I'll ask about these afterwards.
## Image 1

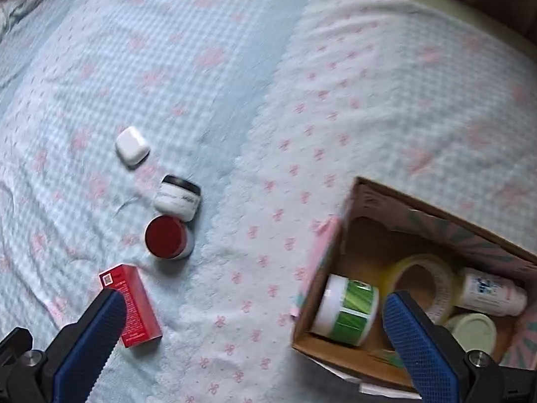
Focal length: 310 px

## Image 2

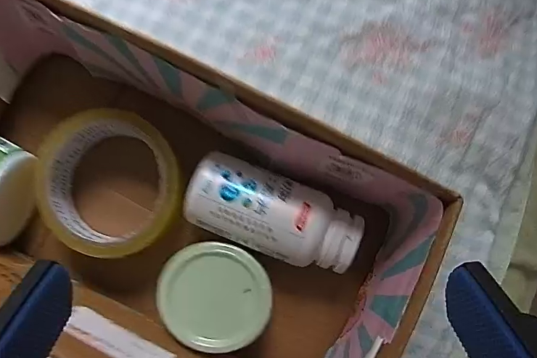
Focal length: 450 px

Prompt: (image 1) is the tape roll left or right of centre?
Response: right

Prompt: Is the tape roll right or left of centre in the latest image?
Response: left

